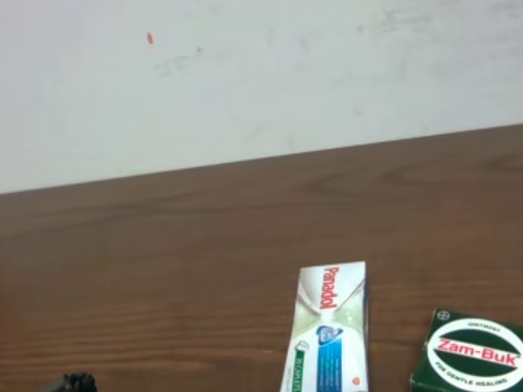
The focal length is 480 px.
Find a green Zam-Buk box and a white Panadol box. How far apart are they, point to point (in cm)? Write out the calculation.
Green Zam-Buk box: at (476, 366), depth ≈ 26.4 cm
White Panadol box: at (325, 385), depth ≈ 26.8 cm
Difference in the image plane ≈ 8.6 cm
Depth difference = 26.8 - 26.4 = 0.4 cm
Straight-line distance = √(difference in the image plane² + depth difference²) = √(8.6² + 0.4²) = 8.6 cm
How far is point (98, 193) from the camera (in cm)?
60.3
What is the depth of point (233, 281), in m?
0.406
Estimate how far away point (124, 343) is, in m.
0.361
